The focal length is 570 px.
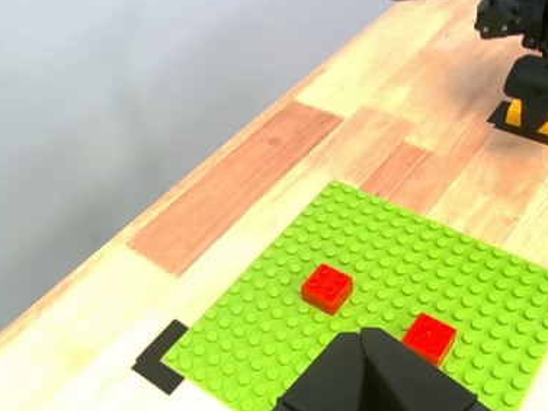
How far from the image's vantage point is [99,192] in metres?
1.246

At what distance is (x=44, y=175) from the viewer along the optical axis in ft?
3.694

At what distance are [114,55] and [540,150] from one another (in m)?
0.845

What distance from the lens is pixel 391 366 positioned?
8.4 centimetres

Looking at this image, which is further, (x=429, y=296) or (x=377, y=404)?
(x=429, y=296)

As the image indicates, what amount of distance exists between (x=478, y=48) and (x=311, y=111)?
0.252m

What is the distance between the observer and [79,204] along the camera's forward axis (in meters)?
1.215

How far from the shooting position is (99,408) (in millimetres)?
443

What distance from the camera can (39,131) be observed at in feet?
3.570

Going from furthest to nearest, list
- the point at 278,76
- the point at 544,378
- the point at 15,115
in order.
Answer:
the point at 278,76
the point at 15,115
the point at 544,378

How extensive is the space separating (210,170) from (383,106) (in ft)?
0.724

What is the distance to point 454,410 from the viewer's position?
6.8cm

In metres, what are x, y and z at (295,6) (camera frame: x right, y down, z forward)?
(0.059, -0.513, 1.517)

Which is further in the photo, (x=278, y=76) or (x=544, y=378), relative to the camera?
(x=278, y=76)

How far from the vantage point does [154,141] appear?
1.317 meters

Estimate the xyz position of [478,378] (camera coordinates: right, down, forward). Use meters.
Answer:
(0.156, 0.131, 0.417)

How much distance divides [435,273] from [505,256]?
0.066 meters

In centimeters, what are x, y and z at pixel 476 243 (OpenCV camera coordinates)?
(18.6, 3.5, 51.6)

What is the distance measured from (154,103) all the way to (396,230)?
863mm

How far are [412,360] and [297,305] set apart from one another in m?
0.408

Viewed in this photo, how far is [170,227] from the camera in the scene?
1.898ft

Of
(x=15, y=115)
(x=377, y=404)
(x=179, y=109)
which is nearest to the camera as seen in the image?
(x=377, y=404)

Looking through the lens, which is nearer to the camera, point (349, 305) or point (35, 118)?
point (349, 305)
